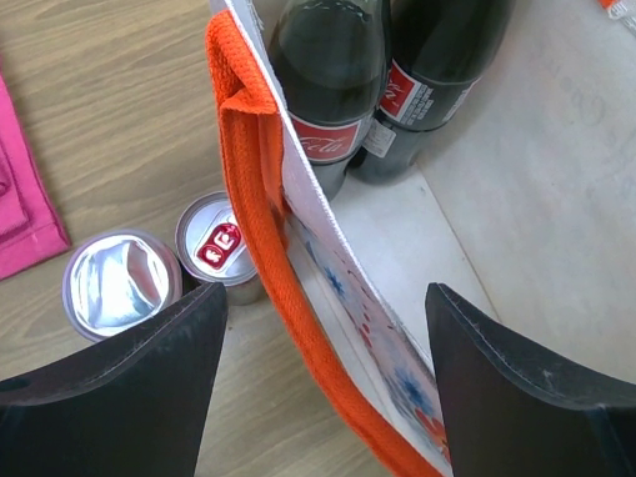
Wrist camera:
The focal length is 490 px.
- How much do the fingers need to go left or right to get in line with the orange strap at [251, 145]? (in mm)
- left by 27 mm
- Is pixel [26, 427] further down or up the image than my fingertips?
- down
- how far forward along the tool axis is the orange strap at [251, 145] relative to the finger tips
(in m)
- about 0.055 m
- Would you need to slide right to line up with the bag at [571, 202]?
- yep
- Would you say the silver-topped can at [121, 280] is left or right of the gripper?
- left
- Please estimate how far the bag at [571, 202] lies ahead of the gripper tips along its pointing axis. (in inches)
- about 4.7 in
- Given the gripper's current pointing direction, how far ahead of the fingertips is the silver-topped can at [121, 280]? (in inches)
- about 1.9 in
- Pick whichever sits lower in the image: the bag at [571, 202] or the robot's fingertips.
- the robot's fingertips
